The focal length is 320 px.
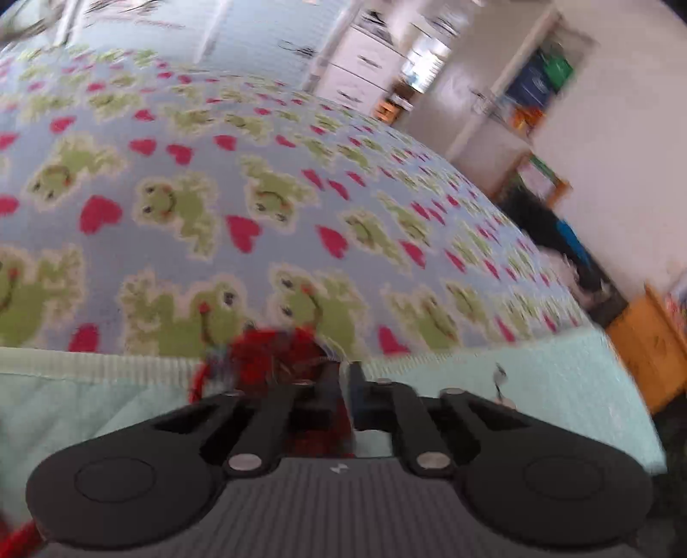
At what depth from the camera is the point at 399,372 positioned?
18.1cm

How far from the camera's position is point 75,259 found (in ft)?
0.398

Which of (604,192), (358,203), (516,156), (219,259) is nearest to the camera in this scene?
(219,259)

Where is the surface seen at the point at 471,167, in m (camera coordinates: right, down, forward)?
(0.939, -0.895, 2.036)

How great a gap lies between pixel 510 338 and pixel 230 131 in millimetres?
367

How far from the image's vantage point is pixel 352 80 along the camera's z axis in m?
1.431

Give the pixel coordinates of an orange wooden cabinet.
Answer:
[653, 344]

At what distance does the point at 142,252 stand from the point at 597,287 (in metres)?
1.442

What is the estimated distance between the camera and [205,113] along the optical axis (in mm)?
315

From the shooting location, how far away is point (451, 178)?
700 millimetres

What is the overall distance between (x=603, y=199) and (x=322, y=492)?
6.755 ft

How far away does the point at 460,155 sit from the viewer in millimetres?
2095

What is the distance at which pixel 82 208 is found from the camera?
142 millimetres

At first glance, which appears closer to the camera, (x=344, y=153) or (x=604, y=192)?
(x=344, y=153)

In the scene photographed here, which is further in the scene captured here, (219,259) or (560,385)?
(560,385)

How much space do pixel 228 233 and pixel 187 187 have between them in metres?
0.055

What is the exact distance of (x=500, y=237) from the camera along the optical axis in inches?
21.62

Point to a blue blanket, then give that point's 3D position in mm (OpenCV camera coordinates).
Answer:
(266, 180), at (-64, -99, 266)

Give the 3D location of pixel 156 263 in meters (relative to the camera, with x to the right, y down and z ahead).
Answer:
(-0.097, -0.016, 0.150)

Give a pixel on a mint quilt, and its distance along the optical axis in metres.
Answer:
(494, 386), 0.215 metres
